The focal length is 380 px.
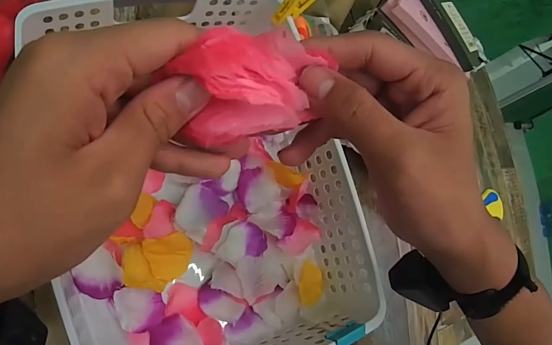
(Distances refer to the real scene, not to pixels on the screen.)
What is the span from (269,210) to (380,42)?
0.230m

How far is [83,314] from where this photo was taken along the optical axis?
27.0 cm

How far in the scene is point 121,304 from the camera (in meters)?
0.282

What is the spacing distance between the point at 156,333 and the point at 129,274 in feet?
0.190

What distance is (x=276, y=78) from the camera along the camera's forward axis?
0.485ft

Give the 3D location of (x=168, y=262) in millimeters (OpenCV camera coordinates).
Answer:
(-93, 79, 315)

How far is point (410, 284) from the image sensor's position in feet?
0.860

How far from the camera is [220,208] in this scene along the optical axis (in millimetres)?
341

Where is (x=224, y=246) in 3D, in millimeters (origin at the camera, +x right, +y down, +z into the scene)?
(-45, 66, 328)

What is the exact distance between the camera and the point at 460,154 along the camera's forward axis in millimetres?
165

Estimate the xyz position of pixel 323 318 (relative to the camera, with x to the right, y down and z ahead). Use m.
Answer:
(0.048, 0.139, 0.342)

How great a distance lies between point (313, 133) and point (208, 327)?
212 millimetres

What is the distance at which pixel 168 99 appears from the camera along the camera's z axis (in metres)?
0.137

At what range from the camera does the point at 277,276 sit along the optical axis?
1.172 ft

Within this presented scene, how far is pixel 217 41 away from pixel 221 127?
35 mm

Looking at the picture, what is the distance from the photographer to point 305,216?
0.386 m
